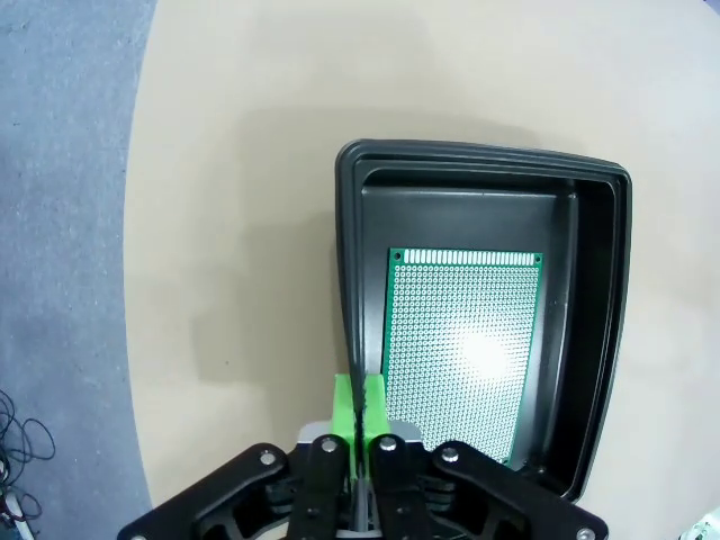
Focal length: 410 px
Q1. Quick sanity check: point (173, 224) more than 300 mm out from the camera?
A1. No

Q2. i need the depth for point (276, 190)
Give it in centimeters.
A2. 16.0 cm

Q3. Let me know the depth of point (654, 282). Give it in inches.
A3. 8.5 in

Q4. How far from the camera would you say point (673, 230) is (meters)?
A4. 0.215 m

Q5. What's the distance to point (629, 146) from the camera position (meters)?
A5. 0.198 m

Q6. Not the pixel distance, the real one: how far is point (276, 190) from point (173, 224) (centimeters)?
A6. 4.4 cm

